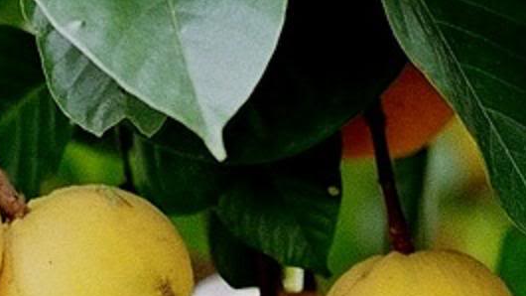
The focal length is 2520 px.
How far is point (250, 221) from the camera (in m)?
0.865
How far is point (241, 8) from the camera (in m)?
0.709
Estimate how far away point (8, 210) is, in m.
0.773
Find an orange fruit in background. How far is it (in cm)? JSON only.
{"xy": [401, 117], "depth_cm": 91.4}
